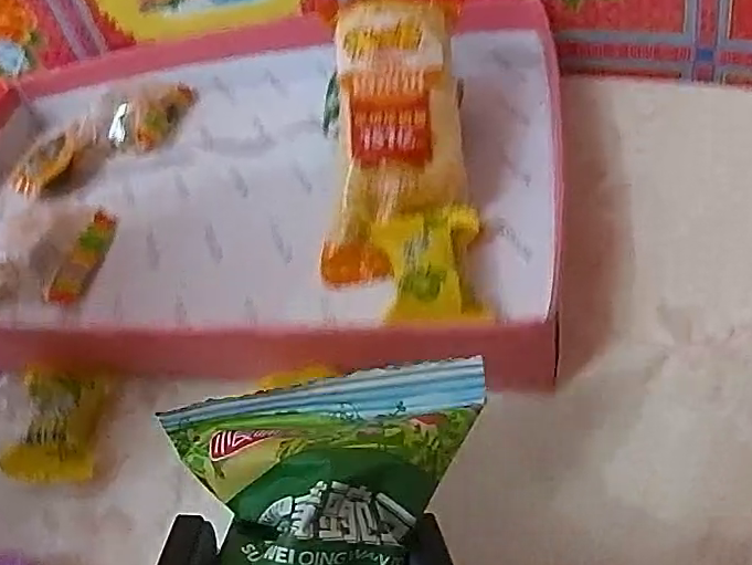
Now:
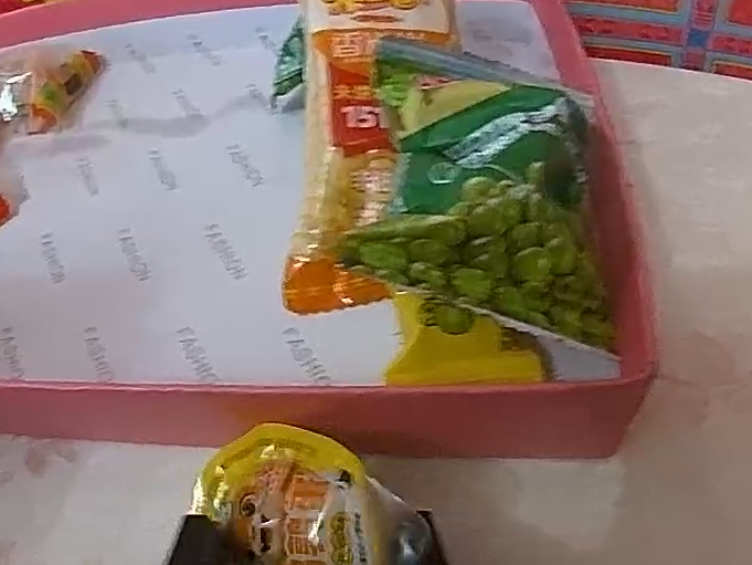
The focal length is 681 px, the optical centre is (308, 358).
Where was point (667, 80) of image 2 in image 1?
[668, 93]
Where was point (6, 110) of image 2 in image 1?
[116, 134]
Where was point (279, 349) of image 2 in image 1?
[321, 314]
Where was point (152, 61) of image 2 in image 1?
[235, 93]
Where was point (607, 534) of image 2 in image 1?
[559, 453]
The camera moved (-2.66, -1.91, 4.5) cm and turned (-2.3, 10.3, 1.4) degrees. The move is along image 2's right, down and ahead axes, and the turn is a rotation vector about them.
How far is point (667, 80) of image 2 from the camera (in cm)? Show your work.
In image 1: (668, 93)
Lens distortion: too large to triangulate
Depth by eye: about 20.3 cm
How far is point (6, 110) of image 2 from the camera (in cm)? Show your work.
In image 1: (116, 134)
Lens distortion: too large to triangulate
Depth by eye: about 22.2 cm
